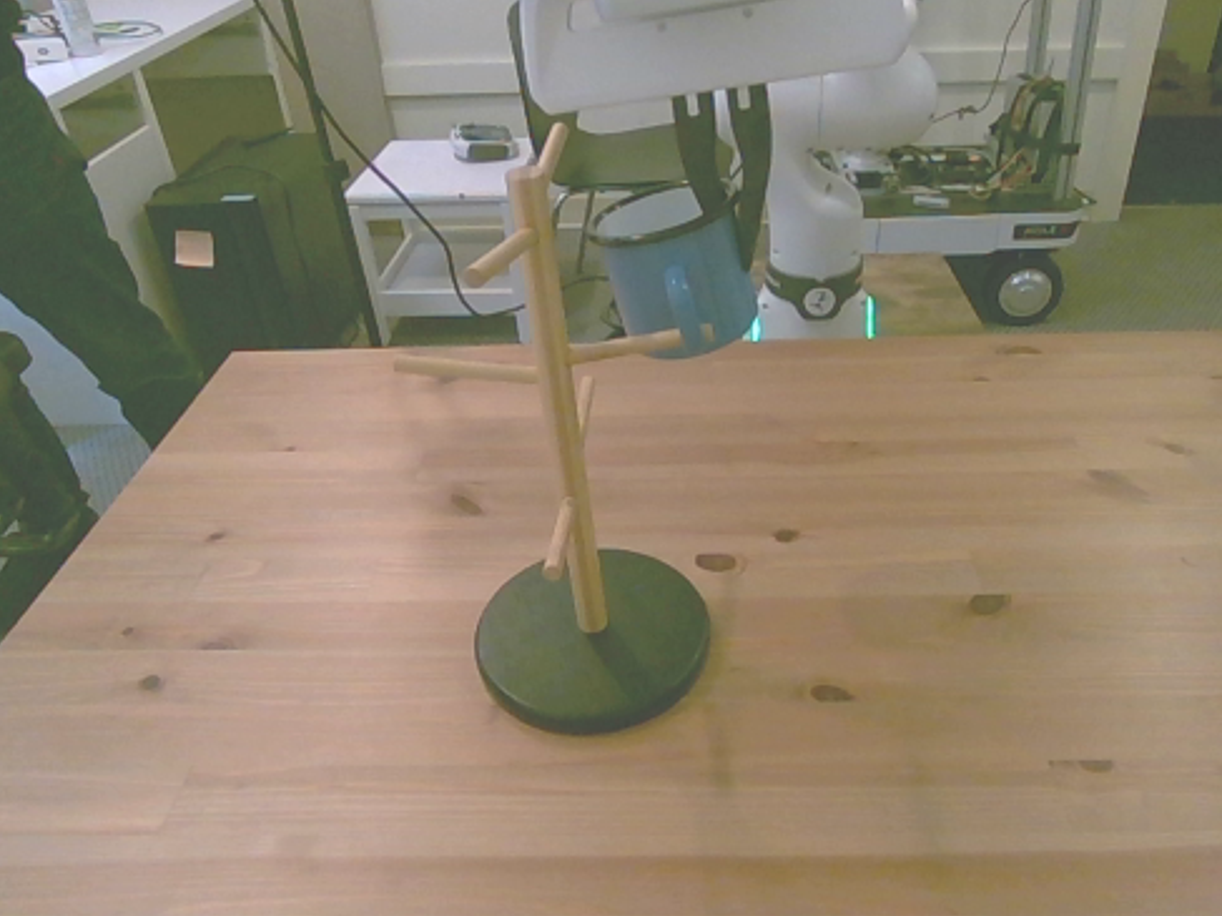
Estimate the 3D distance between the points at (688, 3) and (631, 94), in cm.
5.4
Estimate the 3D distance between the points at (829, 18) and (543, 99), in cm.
15.7
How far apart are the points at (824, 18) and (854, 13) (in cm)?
1.5
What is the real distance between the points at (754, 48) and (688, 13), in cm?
3.8
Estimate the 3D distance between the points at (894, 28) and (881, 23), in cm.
0.7
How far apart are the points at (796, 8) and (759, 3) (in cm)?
1.9
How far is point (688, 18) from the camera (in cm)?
50.6
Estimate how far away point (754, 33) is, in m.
0.502
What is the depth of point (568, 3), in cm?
51.5
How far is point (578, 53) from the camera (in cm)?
52.3
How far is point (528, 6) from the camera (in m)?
0.512
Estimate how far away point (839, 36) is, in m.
0.495
